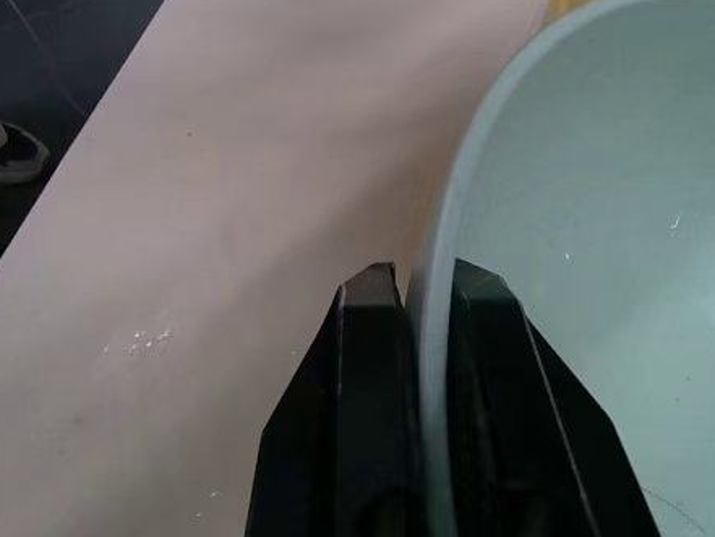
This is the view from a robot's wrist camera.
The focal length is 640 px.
Of the pair the point at x=222, y=203 and the point at x=339, y=406, the one farther out is the point at x=222, y=203.
The estimated distance from the point at x=417, y=335 to the point at x=556, y=211 is 6.1 cm.
The picture puts the point at x=556, y=211 at a depth of 12.3 cm.
In camera coordinates, the point at x=417, y=335 has a depth of 7.4 cm.
Looking through the camera, the point at x=42, y=201 is about 24.3 cm away.
Ranking the point at x=205, y=268 and the point at x=341, y=357 by depth, the farther comes out as the point at x=205, y=268.
